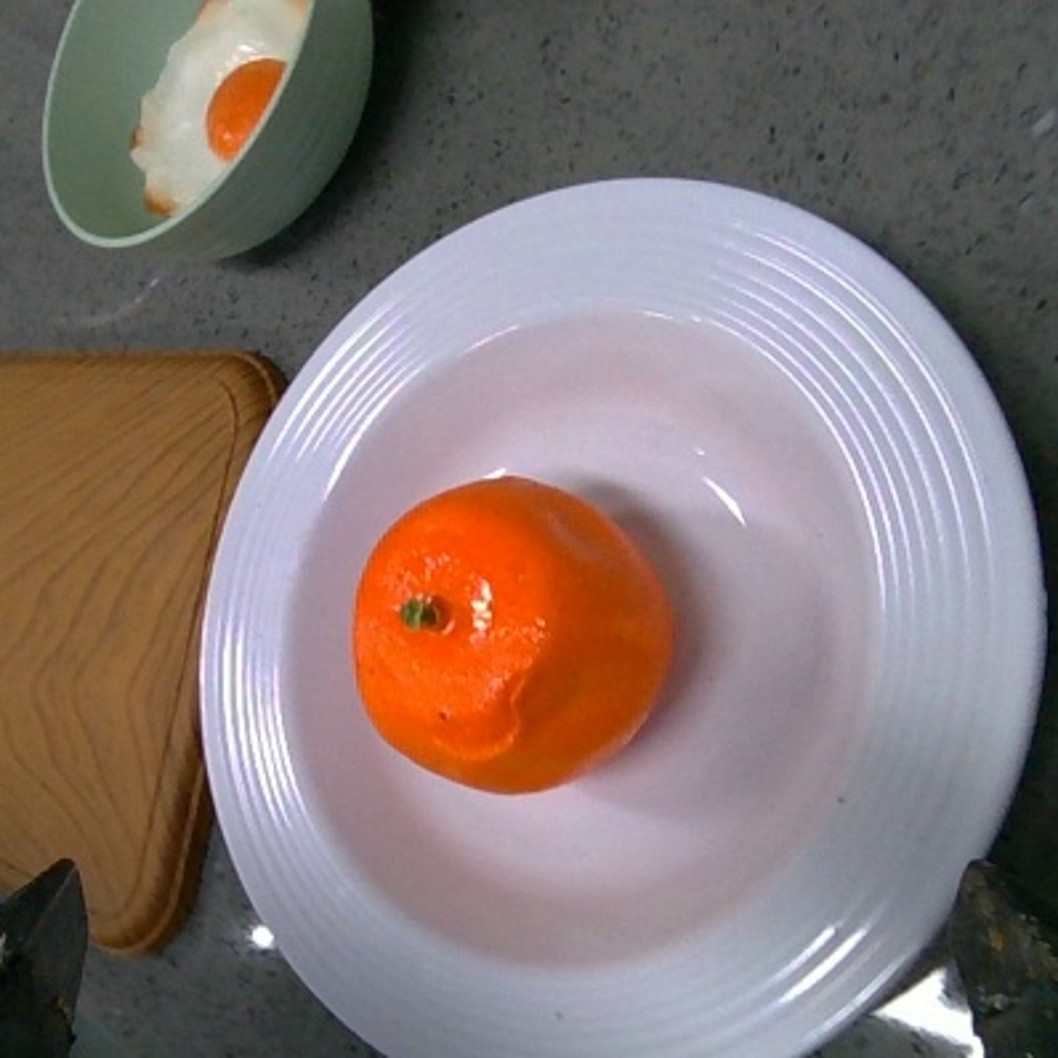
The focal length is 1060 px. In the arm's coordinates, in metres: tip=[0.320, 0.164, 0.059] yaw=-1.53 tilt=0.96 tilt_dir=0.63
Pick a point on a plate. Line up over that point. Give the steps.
Plate: at (889, 429)
Spot straight below the gripper: (869, 896)
Offset right in the picture ≈ 0.012 m
Offset up in the picture ≈ 0.090 m
Picture right, in the arm's axes = (cos(yaw), sin(yaw)) = (cos(-1.53), sin(-1.53)) = (0.041, -0.999)
Picture up, in the arm's axes = (-sin(yaw), cos(yaw)) = (0.999, 0.041)
Move = offset right × picture right + offset up × picture up = 0.012 × (0.041, -0.999) + 0.090 × (0.999, 0.041) = (0.090, -0.008) m
Target = tip + move = (0.320, 0.164) + (0.090, -0.008) = (0.410, 0.156) m
Distance to move = √(0.090² + (-0.008)²) = 0.090 m
Lined up before moving (within 0.02 m)? 0.090 ≥ 0.02, so no
